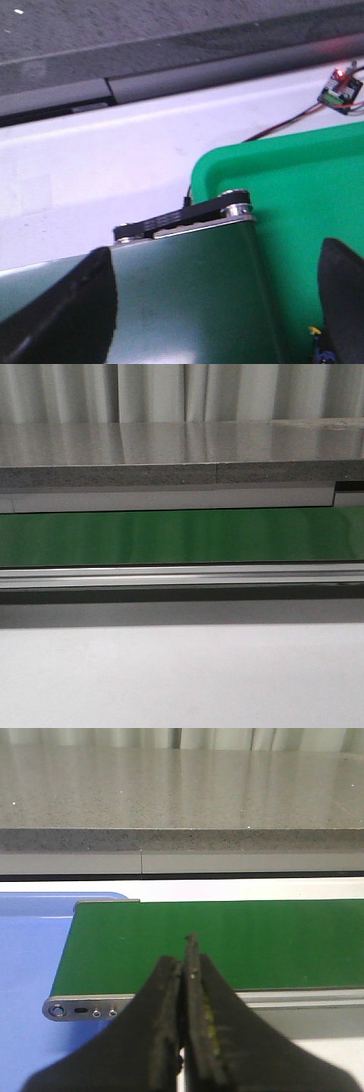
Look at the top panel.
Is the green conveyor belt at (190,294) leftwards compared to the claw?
Yes.

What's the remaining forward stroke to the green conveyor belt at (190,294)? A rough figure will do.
13 centimetres.

